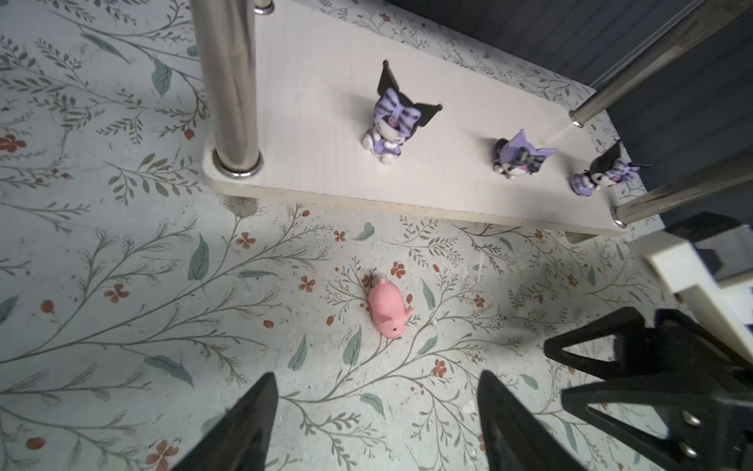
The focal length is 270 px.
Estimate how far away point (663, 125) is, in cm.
59.7
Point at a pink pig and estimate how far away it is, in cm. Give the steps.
Pixel: (390, 314)
Edges: (372, 318), (401, 297)
Span in pixels = √((401 - 372)² + (318 - 297)²) = 36 px
Physical span ≈ 3.1 cm
Distance = focal length · physical span / span in pixels = 270 · 3.1 / 36 = 23.2 cm
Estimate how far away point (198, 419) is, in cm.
17.6
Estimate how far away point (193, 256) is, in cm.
20.7
